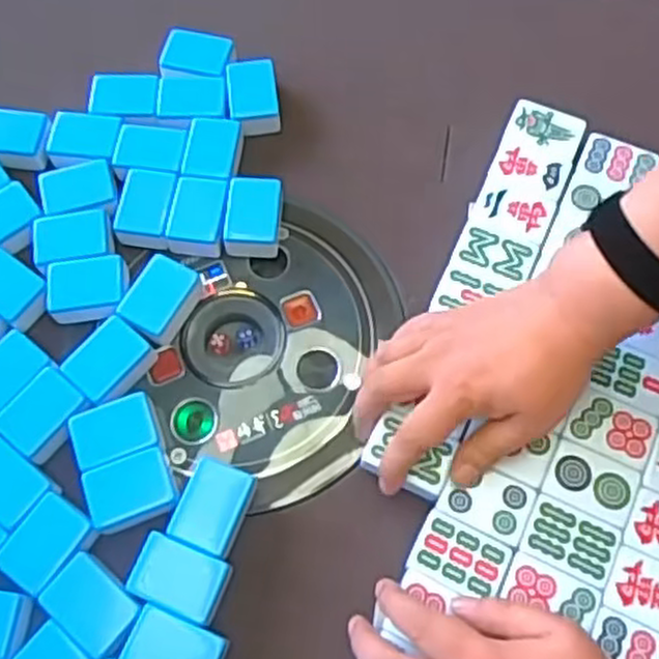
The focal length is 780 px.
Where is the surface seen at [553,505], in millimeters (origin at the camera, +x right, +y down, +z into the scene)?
(133, 104, 473)

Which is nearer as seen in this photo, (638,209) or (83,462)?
(638,209)

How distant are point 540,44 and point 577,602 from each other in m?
0.427

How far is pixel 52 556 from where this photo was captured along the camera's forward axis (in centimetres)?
46.2

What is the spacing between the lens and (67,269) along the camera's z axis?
0.528m

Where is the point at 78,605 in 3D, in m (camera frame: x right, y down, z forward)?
(-0.146, 0.160, 0.452)

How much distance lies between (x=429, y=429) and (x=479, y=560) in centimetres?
8.3

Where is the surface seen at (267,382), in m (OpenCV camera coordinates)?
(-0.042, 0.036, 0.525)

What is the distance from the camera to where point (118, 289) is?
1.722 feet

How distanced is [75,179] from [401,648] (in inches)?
14.97

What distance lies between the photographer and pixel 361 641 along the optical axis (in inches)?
17.40

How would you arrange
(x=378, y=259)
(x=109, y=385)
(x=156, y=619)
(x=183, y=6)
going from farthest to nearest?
1. (x=183, y=6)
2. (x=378, y=259)
3. (x=109, y=385)
4. (x=156, y=619)

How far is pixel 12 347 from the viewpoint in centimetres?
50.8

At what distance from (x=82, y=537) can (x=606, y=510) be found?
31.3cm

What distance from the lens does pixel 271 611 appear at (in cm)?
48.5

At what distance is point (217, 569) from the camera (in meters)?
0.463

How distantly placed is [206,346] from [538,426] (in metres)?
0.228

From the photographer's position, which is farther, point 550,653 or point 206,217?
point 206,217

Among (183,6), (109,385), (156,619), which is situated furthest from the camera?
(183,6)

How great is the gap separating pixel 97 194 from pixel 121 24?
391 mm

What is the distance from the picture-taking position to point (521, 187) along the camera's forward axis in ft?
1.811

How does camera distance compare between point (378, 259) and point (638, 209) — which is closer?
point (638, 209)

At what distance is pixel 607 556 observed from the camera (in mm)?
462
